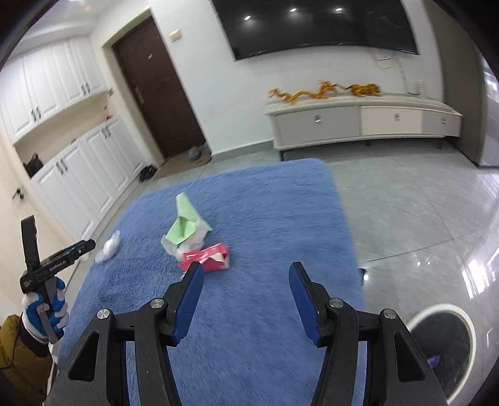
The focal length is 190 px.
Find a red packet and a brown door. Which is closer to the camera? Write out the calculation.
Red packet: pixel (207, 256), depth ≈ 25.0 cm
Brown door: pixel (156, 94), depth ≈ 176.8 cm
Comparison: 25.0 < 176.8
Answer: red packet
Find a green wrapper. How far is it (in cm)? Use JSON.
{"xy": [186, 228], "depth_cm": 28.8}
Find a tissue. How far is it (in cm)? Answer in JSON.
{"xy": [109, 247], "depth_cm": 36.4}
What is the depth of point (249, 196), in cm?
36.8
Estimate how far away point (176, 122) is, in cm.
203.3
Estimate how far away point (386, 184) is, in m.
0.895
